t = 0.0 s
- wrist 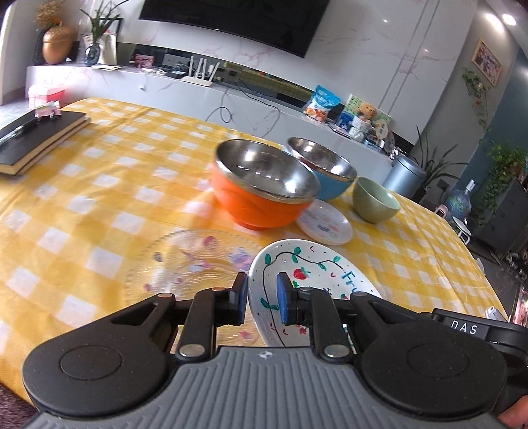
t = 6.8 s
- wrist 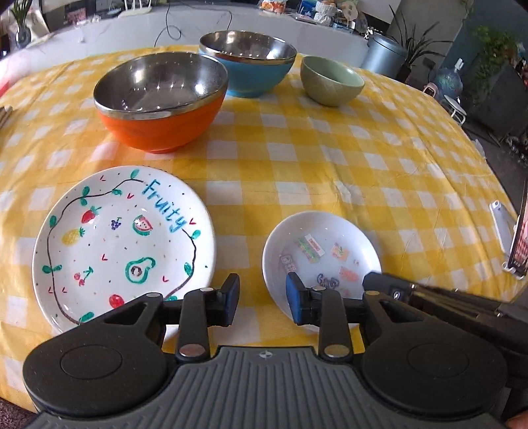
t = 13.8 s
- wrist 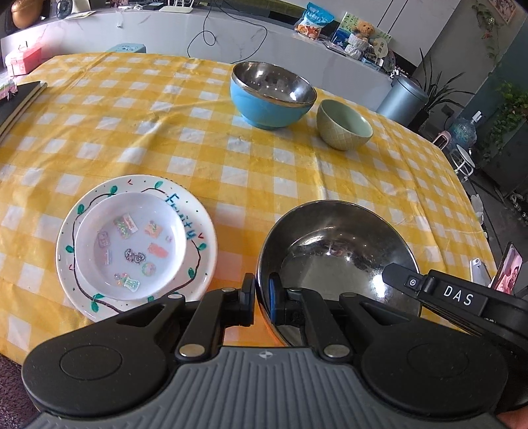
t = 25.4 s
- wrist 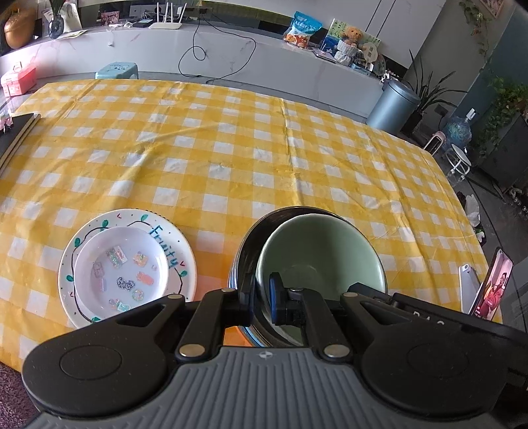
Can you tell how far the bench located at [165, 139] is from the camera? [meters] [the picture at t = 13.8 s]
0.265 metres
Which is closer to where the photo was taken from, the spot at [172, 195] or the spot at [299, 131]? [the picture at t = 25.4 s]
the spot at [172, 195]
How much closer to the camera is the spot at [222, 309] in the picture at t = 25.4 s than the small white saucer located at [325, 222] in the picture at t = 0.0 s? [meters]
0.241 metres
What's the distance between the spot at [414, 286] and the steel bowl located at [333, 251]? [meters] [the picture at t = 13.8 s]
0.069 metres
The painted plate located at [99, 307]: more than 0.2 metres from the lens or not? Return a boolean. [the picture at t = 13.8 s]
false
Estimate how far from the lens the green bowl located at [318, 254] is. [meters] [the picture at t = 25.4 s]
0.181 metres
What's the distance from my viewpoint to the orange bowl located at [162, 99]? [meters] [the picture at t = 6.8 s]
0.198 metres
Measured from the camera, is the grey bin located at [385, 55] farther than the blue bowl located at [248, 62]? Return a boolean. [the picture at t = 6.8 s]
true
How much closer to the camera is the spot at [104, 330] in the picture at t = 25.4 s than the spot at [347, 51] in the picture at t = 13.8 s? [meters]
1.163 metres
